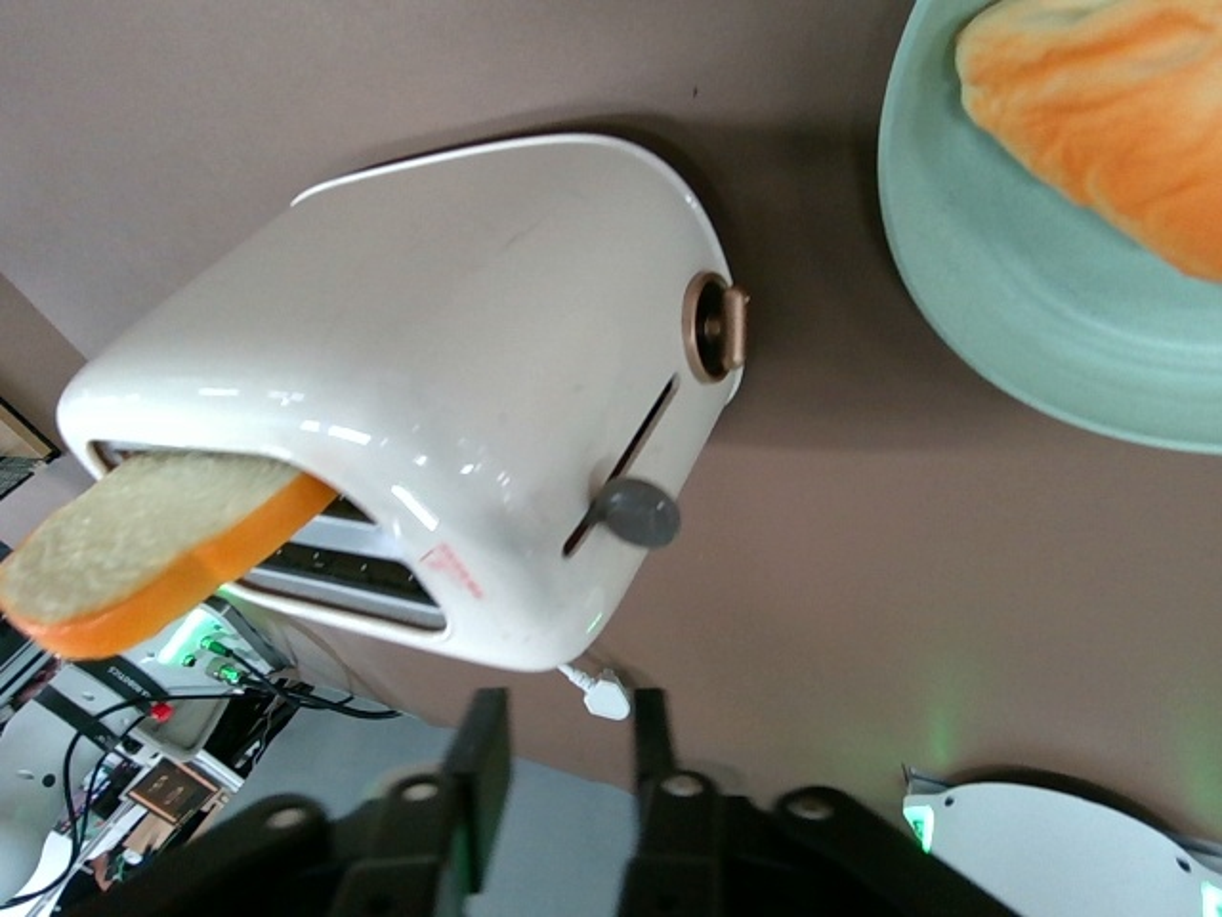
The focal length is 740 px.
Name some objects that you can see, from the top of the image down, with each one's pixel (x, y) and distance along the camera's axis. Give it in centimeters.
1. bread slice: [1116, 106], 16.9 cm
2. light green plate: [1051, 304], 24.3 cm
3. white toaster: [470, 346], 19.0 cm
4. bread slice: [159, 533], 21.5 cm
5. white power plug: [606, 696], 58.1 cm

